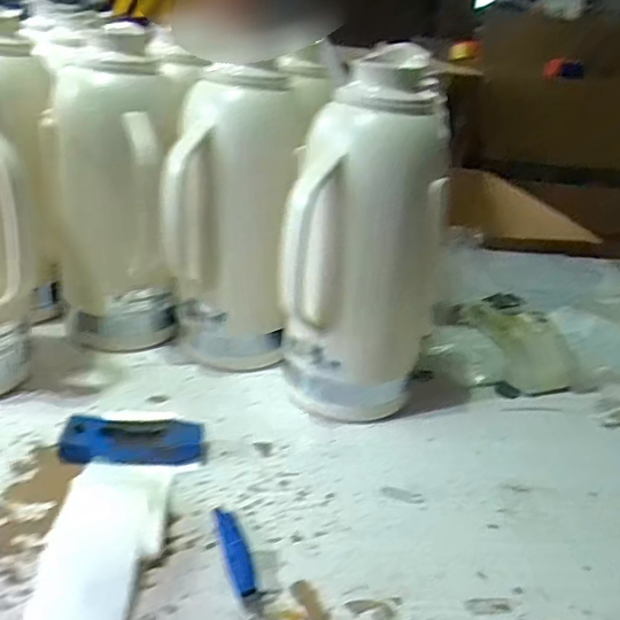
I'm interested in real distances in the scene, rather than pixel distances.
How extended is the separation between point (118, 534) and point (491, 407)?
46.3 centimetres

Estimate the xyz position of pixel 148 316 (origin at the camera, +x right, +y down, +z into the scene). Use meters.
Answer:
(-0.205, 0.008, 0.826)

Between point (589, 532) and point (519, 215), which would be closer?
point (589, 532)

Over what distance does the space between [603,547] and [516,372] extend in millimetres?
302

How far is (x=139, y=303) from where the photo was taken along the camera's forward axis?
0.81m

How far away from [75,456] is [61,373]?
0.640 ft

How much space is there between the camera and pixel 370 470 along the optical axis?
65.6cm

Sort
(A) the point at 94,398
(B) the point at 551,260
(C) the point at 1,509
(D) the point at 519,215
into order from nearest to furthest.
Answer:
(C) the point at 1,509 < (A) the point at 94,398 < (B) the point at 551,260 < (D) the point at 519,215

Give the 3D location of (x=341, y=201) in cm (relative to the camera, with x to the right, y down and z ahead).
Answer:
(3.1, -10.6, 63.4)

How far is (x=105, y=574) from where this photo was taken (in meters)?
0.49

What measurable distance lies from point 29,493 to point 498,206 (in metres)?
1.40

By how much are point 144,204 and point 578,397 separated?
0.56 metres

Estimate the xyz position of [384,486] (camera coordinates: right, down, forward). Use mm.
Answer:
(72, 171, 632)

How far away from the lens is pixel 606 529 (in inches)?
24.11

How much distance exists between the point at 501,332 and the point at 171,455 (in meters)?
0.47

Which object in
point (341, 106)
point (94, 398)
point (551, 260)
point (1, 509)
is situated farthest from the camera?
point (551, 260)

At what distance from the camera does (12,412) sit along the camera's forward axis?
693 millimetres

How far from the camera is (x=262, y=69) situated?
2.382ft

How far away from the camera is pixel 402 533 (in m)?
0.59

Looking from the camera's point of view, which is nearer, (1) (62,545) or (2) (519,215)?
(1) (62,545)

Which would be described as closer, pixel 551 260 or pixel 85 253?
pixel 85 253

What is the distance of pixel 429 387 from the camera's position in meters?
0.81

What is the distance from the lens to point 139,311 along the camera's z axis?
0.82 meters
